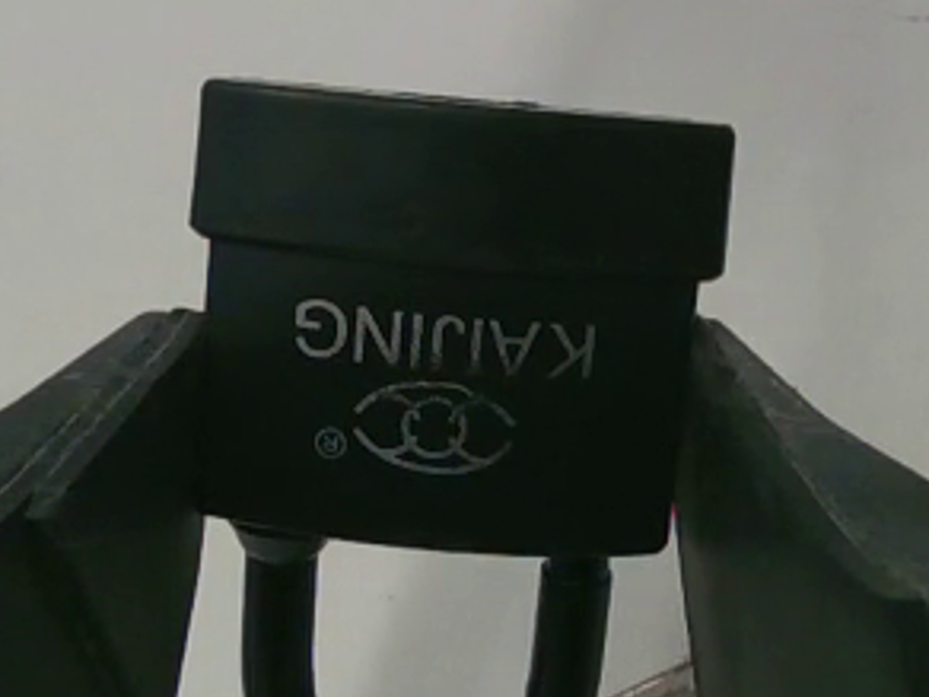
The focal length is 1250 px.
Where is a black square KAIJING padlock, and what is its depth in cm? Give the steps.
Location: (450, 284)
Edge pixels: (206, 304), (688, 345)
Size in pixels = √((688 − 206)² + (345 − 304)²) = 484 px
True size ≈ 5.1 cm
Depth = focal length × true size ÷ size in pixels = 1250 × 5.1 ÷ 484 = 13.2 cm
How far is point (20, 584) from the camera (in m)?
0.09
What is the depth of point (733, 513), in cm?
10.9
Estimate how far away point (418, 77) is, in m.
0.41
